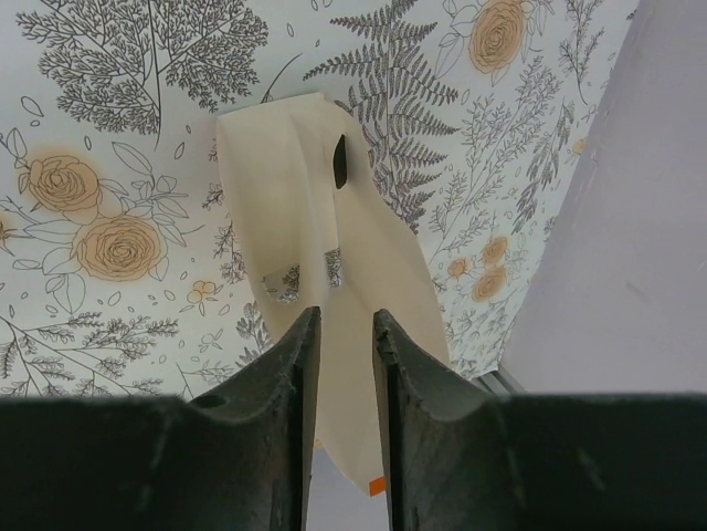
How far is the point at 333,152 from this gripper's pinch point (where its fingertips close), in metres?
0.099

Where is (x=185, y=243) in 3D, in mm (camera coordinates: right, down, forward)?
(-89, -12, 232)

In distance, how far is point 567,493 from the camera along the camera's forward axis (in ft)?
0.099

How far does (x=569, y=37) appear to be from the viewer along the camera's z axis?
27.3 cm

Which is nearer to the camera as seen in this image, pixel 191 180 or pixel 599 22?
pixel 191 180

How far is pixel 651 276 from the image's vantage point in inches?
13.46

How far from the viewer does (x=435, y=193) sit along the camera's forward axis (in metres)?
0.298

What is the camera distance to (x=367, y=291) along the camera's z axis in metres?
0.261

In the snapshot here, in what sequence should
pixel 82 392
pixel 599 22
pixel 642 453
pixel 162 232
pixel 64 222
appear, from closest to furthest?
pixel 642 453 → pixel 64 222 → pixel 162 232 → pixel 82 392 → pixel 599 22

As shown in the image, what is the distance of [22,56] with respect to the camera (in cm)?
15.8

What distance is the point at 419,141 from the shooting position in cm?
26.5

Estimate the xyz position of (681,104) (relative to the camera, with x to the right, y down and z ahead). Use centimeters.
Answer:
(22.3, -11.0, 29.0)

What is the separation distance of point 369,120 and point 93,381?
22.2cm

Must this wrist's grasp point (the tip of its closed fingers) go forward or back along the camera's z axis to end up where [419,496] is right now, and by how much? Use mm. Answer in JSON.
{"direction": "back", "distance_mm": 81}

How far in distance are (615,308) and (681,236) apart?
0.087m

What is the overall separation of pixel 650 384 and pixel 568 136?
22.5cm

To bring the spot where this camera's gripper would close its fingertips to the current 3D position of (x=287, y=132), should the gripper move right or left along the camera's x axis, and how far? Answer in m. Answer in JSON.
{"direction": "left", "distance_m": 0.030}

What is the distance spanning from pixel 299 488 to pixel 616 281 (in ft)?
1.180

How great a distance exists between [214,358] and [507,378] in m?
0.384

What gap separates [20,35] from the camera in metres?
0.155

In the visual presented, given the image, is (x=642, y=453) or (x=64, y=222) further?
(x=64, y=222)

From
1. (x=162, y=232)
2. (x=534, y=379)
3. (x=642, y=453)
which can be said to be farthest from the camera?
(x=534, y=379)

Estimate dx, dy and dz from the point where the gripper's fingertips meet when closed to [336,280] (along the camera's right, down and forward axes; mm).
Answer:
(-8, -8, 147)

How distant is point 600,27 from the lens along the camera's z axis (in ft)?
0.920

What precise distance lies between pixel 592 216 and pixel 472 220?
12.1cm

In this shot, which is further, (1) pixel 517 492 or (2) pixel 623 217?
(2) pixel 623 217

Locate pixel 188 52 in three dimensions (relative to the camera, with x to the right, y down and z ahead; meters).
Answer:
(-0.069, -0.091, 0.182)
